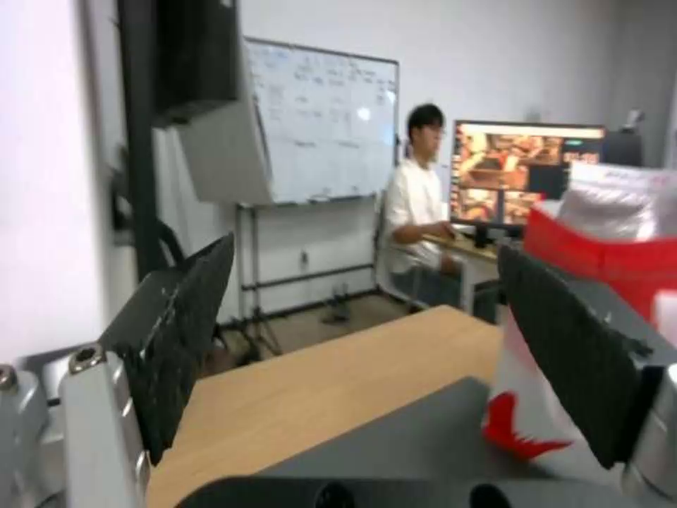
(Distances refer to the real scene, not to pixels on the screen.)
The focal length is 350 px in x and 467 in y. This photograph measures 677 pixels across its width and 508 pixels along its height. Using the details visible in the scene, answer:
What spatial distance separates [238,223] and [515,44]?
363.5 cm

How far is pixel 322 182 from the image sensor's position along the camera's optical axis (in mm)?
3150

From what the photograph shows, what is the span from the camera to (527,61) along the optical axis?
13.888 ft

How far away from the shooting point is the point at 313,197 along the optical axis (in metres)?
3.103

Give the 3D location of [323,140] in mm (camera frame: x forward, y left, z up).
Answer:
(3108, 136, 776)

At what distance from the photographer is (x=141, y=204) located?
27.19 inches

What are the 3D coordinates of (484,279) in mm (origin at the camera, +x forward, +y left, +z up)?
(1731, -734, -92)

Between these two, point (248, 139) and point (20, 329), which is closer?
point (20, 329)

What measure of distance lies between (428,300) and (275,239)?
1525mm

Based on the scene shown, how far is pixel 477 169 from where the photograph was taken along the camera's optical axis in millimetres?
1619

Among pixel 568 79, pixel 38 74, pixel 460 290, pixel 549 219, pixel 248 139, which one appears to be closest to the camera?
pixel 549 219

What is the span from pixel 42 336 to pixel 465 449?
2.236ft

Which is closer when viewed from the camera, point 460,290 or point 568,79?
point 460,290

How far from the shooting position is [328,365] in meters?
0.744

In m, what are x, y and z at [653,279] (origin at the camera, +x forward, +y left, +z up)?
(0.319, -0.295, -0.017)

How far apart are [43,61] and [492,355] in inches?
36.32

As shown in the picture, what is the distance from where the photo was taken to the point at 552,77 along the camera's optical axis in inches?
177.16

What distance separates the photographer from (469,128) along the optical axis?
1640 millimetres

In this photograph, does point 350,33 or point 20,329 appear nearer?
point 20,329

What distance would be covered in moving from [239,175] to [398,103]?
225.7 centimetres

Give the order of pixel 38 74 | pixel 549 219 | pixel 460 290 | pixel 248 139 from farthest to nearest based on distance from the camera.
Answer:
pixel 460 290 > pixel 248 139 > pixel 38 74 > pixel 549 219

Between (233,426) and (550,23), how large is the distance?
5.327 m

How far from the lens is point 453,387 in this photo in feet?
2.200
